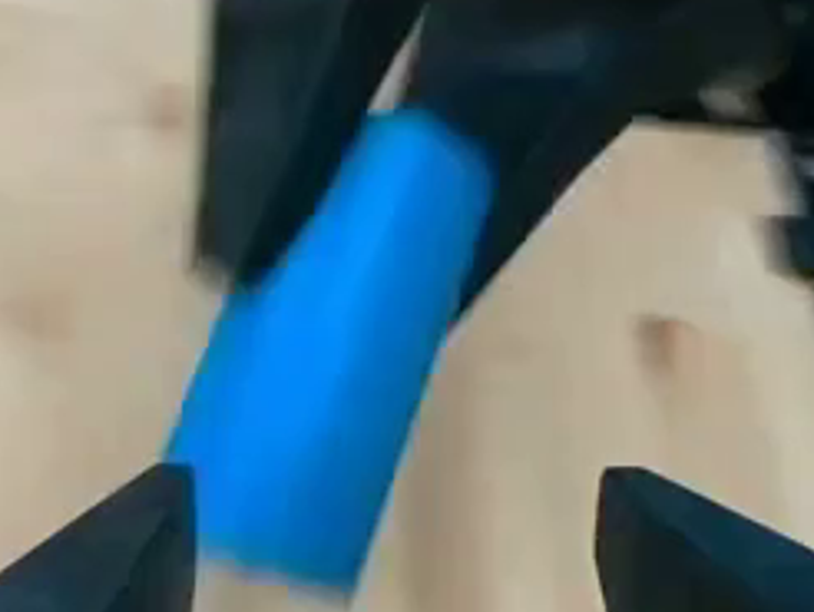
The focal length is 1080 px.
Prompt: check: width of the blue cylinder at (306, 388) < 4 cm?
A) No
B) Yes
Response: B) Yes

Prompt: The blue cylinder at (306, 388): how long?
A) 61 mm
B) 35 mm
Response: A) 61 mm

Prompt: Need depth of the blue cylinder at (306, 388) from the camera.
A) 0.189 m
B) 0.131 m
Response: B) 0.131 m

